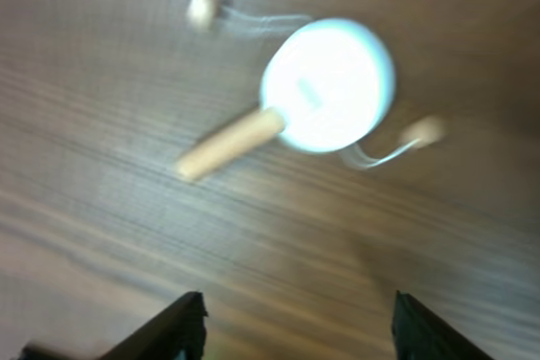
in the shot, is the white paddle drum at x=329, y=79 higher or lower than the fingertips higher
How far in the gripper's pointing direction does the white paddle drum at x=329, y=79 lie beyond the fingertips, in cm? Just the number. 7.6
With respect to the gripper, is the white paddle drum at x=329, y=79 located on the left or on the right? right
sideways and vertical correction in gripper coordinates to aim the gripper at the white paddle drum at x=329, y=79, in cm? right 1.2; up 5.1
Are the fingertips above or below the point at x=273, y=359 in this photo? above
